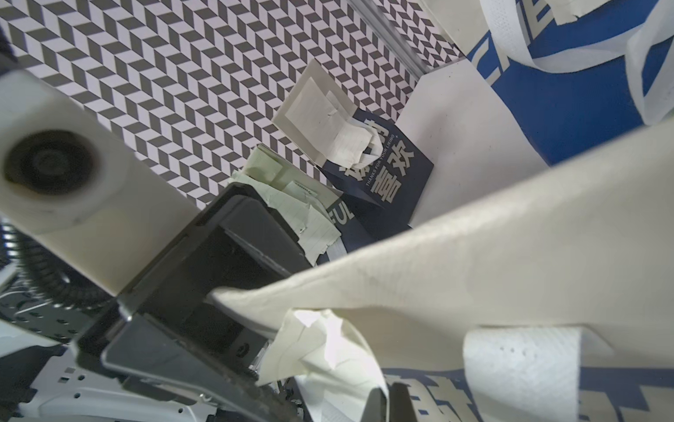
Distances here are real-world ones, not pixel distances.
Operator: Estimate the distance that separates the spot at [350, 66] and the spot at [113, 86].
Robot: 475 millimeters
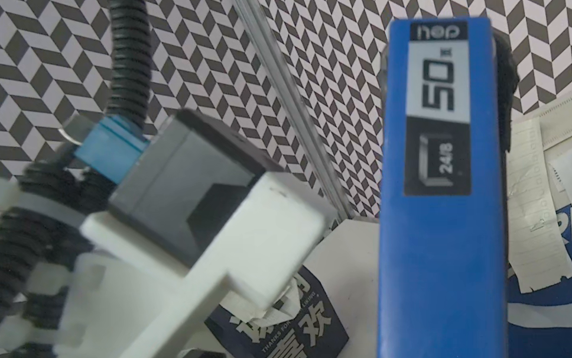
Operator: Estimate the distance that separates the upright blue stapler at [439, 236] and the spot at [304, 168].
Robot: 798 millimeters
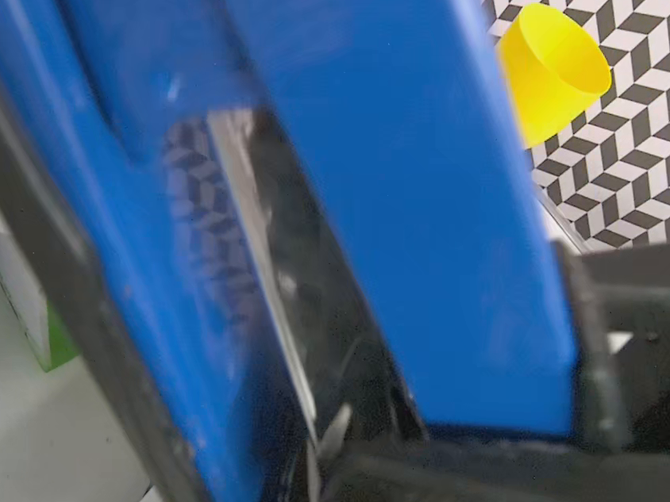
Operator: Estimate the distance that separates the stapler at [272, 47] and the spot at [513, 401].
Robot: 51 millimeters
